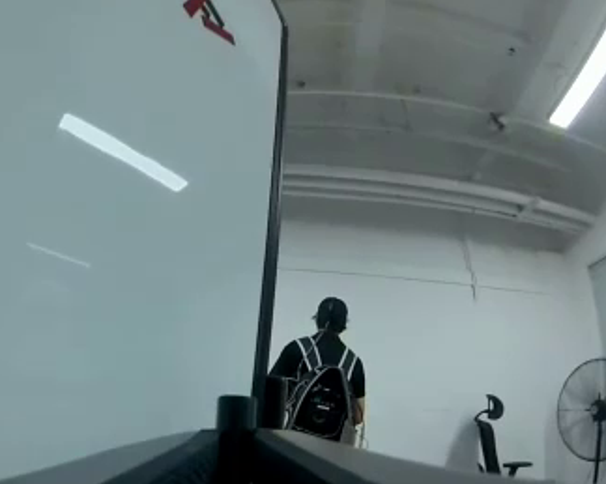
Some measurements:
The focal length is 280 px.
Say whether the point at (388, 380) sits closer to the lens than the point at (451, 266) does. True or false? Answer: true
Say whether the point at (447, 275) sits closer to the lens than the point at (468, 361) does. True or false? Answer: false
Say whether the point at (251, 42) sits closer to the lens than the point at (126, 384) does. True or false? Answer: false
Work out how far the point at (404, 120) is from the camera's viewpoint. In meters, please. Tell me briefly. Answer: 2.75 m or so.
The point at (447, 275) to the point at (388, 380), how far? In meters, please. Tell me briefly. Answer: Best guess: 1.13 m.
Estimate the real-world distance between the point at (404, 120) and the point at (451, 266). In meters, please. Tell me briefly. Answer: Approximately 1.45 m.
